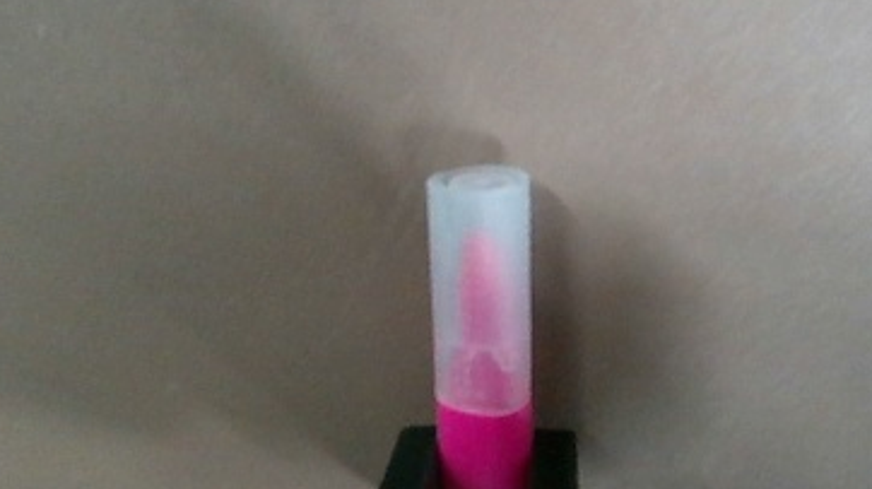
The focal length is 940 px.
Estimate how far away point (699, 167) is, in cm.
15.2
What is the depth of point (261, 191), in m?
0.15
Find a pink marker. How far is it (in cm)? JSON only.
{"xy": [478, 208], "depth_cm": 13.4}
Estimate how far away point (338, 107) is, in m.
0.15
